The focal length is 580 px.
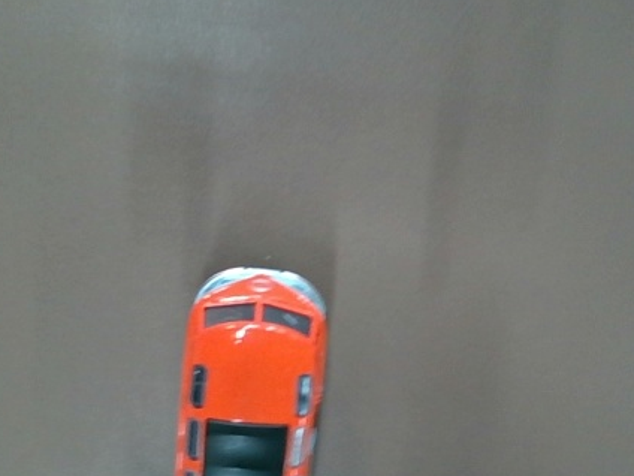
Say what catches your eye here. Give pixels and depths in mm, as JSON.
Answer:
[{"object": "bus", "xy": [247, 445], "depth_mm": 183}]

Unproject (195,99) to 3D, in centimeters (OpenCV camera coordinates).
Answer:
(-4.6, -5.2, 22.3)

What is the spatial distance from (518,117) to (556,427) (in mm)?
130

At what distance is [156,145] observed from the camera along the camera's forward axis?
223 mm

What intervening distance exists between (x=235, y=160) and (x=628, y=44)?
0.158 meters

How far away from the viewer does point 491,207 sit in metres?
0.235

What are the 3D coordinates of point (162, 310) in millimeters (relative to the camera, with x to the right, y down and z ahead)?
(-62, 29, 229)

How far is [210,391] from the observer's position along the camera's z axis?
0.183 meters

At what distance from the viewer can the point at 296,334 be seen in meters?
0.188

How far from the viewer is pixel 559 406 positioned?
0.801 ft

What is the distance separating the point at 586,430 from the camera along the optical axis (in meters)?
0.246

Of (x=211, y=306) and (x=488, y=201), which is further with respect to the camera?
(x=488, y=201)

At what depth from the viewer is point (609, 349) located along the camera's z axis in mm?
244

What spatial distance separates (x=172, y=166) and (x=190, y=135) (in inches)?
0.54

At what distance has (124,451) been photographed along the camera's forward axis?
233mm

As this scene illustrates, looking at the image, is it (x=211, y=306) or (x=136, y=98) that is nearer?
(x=211, y=306)

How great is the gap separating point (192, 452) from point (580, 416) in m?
0.166
